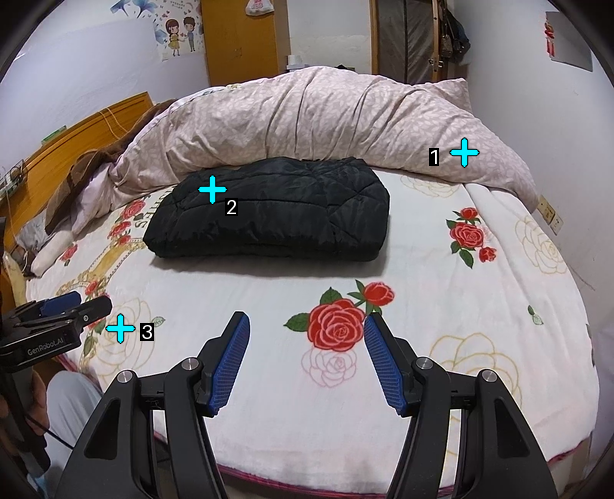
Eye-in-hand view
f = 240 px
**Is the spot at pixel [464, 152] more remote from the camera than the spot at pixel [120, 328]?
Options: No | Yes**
Yes

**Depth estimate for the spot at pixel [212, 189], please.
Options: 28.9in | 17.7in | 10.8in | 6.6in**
17.7in

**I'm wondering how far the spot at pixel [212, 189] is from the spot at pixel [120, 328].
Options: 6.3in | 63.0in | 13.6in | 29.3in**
13.6in

